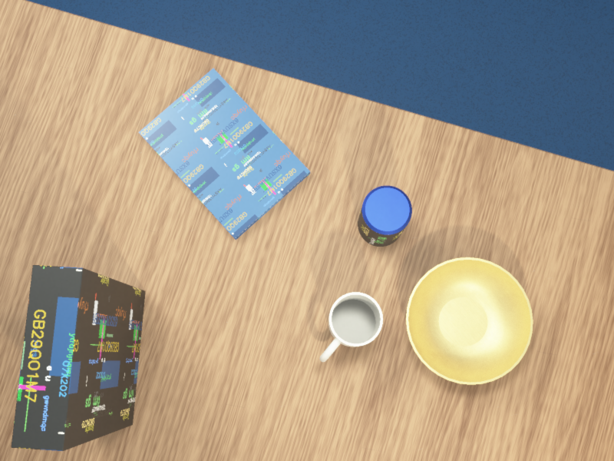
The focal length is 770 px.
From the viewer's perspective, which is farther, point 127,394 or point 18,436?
point 127,394

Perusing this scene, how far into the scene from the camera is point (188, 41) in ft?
7.029

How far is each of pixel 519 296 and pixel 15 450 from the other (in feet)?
2.427

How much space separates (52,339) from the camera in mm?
813

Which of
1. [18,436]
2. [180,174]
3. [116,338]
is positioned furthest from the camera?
[180,174]

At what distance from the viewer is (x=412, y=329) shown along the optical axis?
1.077 m

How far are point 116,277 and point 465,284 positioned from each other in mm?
506

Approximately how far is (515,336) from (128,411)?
0.546 m

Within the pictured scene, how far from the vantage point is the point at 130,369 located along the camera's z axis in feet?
3.486

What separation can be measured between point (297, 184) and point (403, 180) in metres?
0.157

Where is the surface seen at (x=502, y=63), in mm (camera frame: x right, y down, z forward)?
(535, -457, 2119)

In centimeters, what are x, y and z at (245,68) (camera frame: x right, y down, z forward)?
(-9.4, -24.5, 117.5)

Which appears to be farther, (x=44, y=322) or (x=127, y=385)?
(x=127, y=385)

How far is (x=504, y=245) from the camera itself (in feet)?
3.695

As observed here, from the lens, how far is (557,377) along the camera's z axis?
1.095 meters

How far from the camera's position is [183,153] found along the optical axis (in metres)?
1.141

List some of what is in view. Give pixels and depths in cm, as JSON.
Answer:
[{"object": "bowl", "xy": [469, 320], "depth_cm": 110.6}, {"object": "box", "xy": [77, 359], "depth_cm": 82.3}, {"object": "book", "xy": [225, 153], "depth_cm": 114.0}, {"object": "mug", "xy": [353, 322], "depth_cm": 110.8}]

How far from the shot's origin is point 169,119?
1149mm
